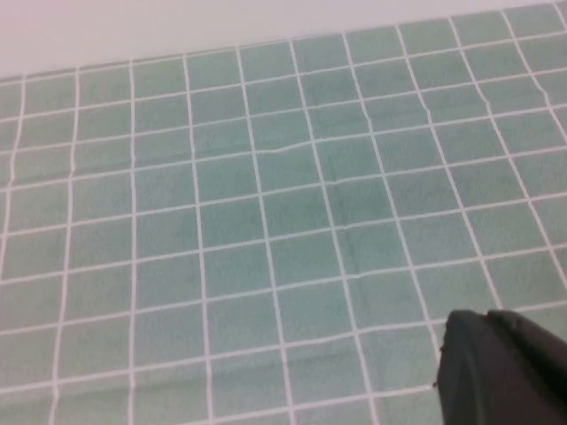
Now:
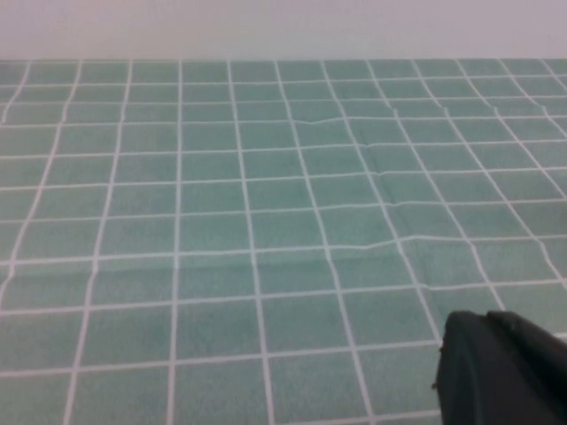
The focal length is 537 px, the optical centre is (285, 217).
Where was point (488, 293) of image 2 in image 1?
hidden
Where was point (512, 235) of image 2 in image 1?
hidden
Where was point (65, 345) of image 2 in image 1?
out of view
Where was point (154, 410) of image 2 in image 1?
out of view
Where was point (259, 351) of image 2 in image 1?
out of view
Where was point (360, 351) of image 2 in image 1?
out of view
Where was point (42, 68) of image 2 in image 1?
out of view
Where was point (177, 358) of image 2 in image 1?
out of view
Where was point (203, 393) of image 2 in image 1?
out of view
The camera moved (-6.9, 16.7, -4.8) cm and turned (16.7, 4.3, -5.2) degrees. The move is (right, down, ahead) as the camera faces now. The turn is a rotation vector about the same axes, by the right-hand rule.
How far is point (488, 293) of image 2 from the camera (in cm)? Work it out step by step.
Same point in image 1: hidden, so can't triangulate
Depth ≈ 34.5 cm
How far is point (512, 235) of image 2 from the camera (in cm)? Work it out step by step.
Same point in image 1: hidden, so can't triangulate
Depth ≈ 39.4 cm
